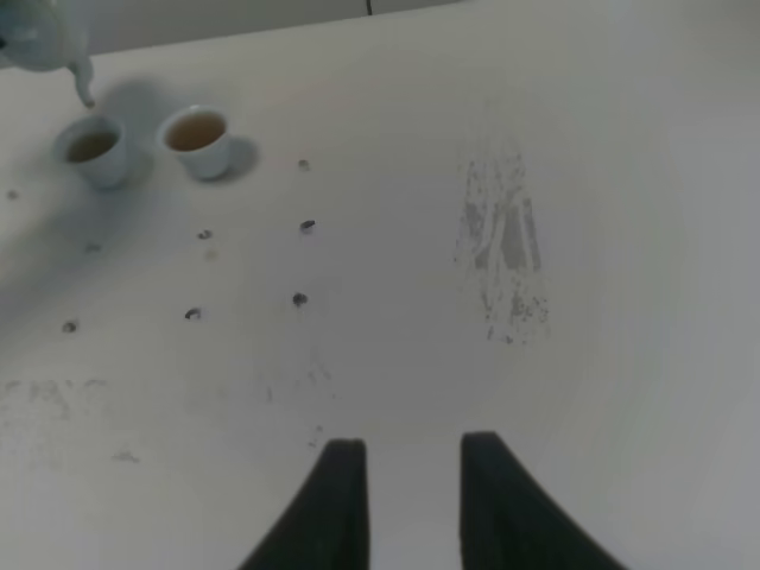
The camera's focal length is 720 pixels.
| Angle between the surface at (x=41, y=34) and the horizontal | 77 deg |
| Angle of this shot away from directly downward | 40 deg |
